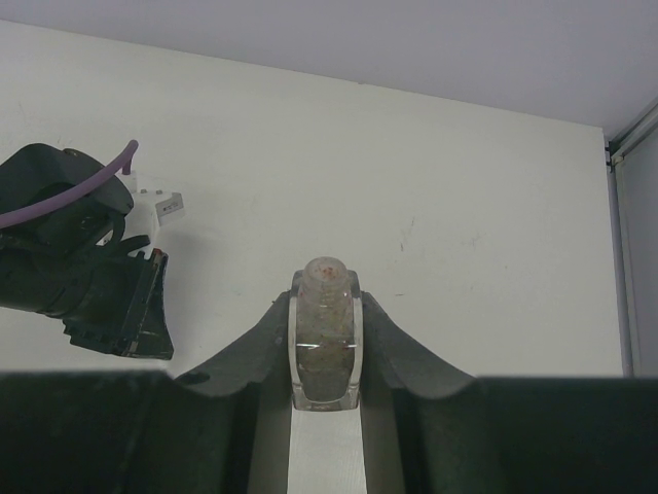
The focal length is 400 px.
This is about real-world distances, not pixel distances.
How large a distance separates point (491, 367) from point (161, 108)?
618mm

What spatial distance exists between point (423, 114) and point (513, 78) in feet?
0.459

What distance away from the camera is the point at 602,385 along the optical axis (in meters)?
0.033

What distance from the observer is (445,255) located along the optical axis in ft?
1.800

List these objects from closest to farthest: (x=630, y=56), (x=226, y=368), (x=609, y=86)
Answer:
(x=226, y=368), (x=630, y=56), (x=609, y=86)

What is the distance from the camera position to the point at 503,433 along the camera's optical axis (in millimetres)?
31

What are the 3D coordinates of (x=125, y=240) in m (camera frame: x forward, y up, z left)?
(0.358, 0.011, 0.184)

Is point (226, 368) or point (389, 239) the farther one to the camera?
point (389, 239)

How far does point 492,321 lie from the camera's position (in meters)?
0.513

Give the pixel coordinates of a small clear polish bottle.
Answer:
(327, 350)

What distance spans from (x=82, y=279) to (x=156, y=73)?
19.63 inches

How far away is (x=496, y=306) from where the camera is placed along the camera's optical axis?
20.52 inches

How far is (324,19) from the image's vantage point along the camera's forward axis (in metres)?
0.580

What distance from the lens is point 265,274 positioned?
1.741ft

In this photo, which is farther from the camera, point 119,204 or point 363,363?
point 119,204

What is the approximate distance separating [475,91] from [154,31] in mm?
540

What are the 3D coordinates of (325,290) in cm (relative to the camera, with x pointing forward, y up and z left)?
(11.6, -1.1, 0.1)

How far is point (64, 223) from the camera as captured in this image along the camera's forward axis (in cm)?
26.3
